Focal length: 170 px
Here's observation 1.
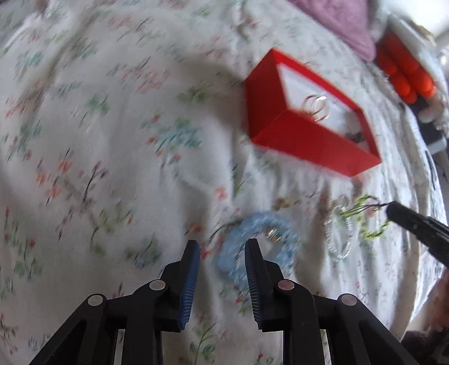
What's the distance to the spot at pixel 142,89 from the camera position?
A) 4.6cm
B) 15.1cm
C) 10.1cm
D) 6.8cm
B) 15.1cm
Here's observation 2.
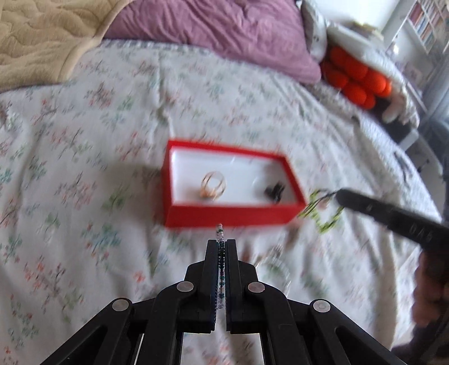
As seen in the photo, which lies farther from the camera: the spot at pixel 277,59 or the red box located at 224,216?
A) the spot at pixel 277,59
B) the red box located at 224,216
A) the spot at pixel 277,59
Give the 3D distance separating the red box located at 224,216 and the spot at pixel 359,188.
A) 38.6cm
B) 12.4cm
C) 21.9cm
A) 38.6cm
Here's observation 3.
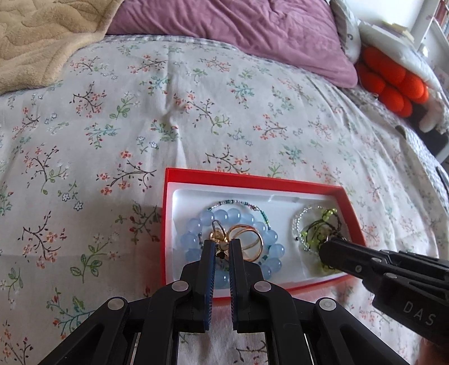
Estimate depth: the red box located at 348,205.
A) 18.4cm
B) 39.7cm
A) 18.4cm
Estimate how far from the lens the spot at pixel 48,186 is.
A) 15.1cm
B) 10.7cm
A) 15.1cm
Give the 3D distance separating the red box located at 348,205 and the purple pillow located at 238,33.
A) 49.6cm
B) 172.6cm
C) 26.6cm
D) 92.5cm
A) 49.6cm
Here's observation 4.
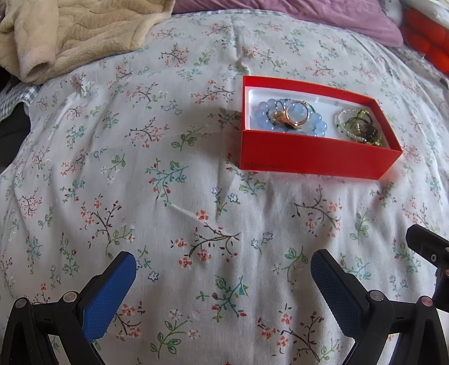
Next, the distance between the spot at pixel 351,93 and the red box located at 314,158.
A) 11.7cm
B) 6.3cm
A) 11.7cm
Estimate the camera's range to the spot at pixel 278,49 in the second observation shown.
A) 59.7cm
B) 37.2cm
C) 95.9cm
A) 59.7cm
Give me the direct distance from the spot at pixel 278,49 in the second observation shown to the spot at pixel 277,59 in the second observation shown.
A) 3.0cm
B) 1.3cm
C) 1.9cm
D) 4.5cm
D) 4.5cm
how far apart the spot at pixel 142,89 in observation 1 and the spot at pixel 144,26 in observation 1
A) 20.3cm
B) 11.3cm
B) 11.3cm
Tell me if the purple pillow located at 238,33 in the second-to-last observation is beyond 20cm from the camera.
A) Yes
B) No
A) Yes
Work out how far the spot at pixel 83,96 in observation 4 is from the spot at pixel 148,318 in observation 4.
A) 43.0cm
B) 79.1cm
A) 43.0cm
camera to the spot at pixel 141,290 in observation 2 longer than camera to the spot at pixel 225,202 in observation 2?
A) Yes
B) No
B) No
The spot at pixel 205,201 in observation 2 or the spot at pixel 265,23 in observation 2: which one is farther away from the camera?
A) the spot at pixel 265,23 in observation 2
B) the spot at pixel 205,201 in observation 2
A) the spot at pixel 265,23 in observation 2
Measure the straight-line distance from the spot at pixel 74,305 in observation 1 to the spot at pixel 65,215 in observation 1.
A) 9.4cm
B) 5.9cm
B) 5.9cm
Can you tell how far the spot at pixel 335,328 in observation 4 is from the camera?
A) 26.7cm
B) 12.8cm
B) 12.8cm
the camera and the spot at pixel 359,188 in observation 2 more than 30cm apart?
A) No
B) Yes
B) Yes
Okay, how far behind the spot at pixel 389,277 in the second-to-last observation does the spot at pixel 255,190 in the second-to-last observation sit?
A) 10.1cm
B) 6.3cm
A) 10.1cm
